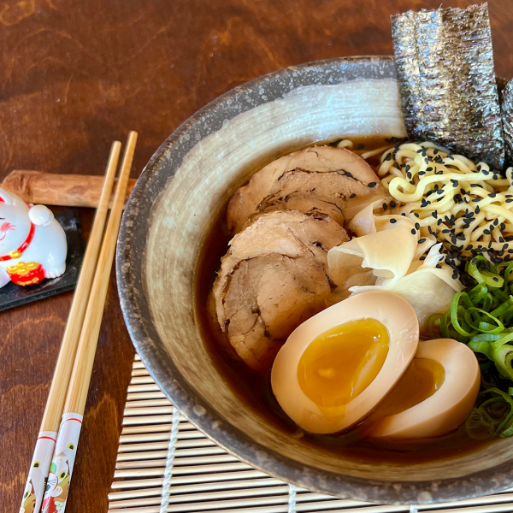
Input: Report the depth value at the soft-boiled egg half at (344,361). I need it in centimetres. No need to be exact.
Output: It's 25 cm away.
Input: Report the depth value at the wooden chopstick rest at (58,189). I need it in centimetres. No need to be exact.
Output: It's 31 cm away.
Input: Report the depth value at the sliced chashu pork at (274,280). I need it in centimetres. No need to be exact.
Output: It's 28 cm away.
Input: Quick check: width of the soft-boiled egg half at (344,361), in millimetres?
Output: I'd estimate 39 mm.
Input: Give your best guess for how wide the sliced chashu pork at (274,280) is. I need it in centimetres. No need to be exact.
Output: It's about 6 cm across.
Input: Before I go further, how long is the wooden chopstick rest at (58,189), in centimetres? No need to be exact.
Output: close to 6 cm
